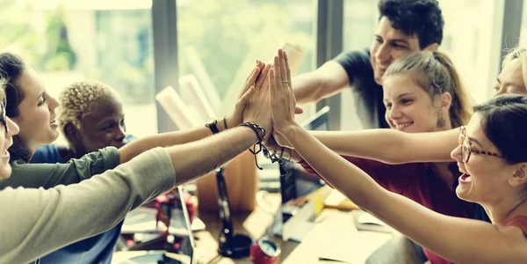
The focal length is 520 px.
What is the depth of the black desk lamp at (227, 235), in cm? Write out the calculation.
Edges: (223, 167), (226, 256)
True size ≈ 32.2 cm
Size in pixels = √((226 - 223)² + (256 - 167)²) = 89 px
Distance = focal length · true size / size in pixels = 520 · 32.2 / 89 = 188.1 cm
